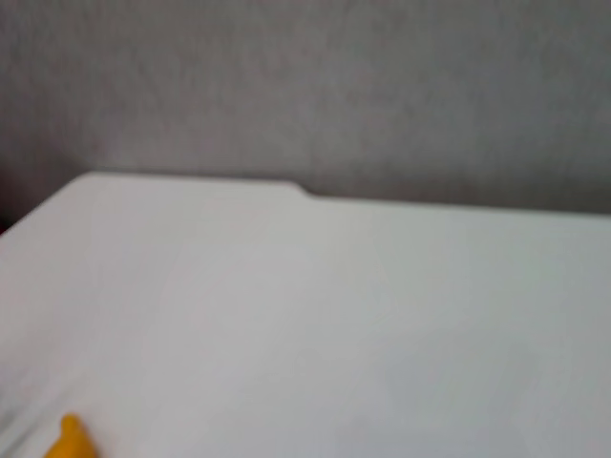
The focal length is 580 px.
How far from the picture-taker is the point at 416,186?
603 millimetres

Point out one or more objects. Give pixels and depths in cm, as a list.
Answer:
- banana (73, 441): 42.5 cm

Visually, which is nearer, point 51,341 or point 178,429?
point 178,429

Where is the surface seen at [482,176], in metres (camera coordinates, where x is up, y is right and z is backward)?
(0.053, 0.166, -0.565)

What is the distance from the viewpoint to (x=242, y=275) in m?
0.556

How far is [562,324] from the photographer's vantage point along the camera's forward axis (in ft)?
1.352

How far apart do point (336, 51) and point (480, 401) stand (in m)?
0.330

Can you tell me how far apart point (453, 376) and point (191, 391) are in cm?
20.3

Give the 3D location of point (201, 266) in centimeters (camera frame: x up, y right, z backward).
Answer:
(-3.7, -11.1, -58.4)

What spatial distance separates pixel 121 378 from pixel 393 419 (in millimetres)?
238

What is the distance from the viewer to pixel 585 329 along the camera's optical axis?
404 mm

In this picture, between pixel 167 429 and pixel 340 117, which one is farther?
pixel 340 117

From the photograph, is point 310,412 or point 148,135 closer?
point 310,412

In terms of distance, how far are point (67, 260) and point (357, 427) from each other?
0.411 meters

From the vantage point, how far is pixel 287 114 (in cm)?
60.6

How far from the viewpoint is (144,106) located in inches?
26.55

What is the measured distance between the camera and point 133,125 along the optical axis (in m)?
0.703

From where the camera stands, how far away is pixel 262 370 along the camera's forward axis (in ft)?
1.493
